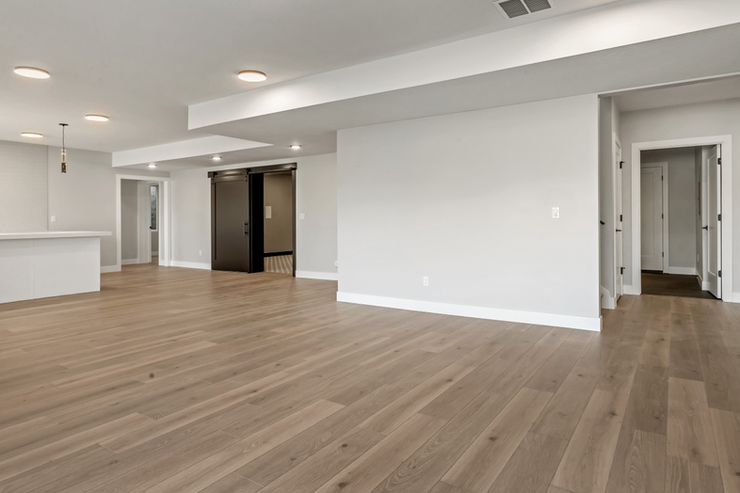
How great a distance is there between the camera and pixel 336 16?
328 cm

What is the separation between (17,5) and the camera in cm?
298

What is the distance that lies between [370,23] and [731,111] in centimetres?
545

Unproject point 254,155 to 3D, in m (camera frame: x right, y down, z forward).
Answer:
(-2.23, -1.76, 8.64)

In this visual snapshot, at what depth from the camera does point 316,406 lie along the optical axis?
2734mm

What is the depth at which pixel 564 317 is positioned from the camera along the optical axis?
4.75 metres

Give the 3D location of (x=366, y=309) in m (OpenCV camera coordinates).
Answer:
(-0.05, 0.77, 5.73)

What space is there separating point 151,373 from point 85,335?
164 cm

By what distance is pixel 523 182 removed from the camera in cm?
489

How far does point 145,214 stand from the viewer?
12.1 metres

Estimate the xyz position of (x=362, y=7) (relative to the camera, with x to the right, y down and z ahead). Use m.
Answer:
(-0.05, -1.71, 3.16)

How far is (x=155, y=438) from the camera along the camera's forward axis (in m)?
2.34

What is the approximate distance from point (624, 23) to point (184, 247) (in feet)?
33.7

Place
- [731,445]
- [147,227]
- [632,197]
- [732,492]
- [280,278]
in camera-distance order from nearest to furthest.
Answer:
[732,492] < [731,445] < [632,197] < [280,278] < [147,227]

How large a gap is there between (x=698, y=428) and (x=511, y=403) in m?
0.93

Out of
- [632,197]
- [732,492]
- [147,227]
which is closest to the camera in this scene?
[732,492]

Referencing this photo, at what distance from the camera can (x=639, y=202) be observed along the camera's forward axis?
6.92 m

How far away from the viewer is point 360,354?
12.5 feet

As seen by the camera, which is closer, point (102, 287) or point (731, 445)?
point (731, 445)

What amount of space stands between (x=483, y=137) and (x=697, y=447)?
356cm

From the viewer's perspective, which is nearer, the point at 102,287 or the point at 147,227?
the point at 102,287

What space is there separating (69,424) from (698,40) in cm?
464

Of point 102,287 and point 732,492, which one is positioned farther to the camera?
point 102,287
